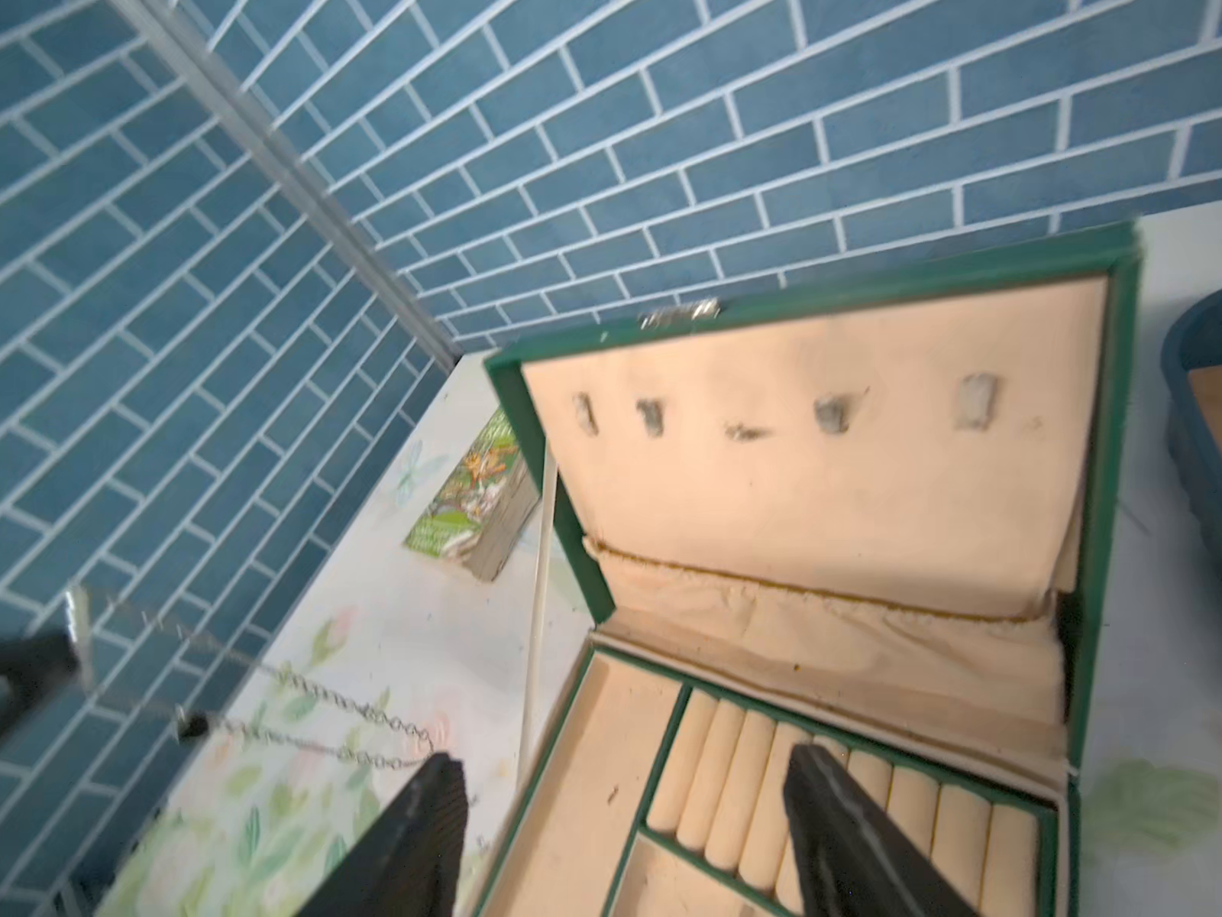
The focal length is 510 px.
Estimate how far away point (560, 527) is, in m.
0.30
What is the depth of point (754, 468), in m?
0.22
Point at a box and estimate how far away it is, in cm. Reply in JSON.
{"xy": [837, 460], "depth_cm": 19.9}
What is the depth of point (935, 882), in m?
0.06
